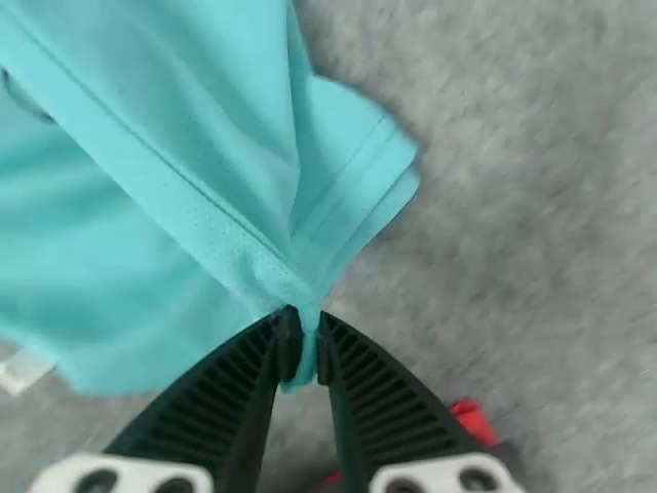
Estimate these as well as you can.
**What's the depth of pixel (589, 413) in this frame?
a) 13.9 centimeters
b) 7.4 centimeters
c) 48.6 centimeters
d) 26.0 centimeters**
d

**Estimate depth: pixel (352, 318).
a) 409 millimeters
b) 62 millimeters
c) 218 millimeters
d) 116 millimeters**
c

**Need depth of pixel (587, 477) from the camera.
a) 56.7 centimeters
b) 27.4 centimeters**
b

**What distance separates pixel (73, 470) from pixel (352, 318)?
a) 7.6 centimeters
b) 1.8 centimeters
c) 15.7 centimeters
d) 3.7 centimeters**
c

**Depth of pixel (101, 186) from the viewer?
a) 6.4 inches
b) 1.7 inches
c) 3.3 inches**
a

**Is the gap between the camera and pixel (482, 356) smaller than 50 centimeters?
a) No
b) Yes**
b

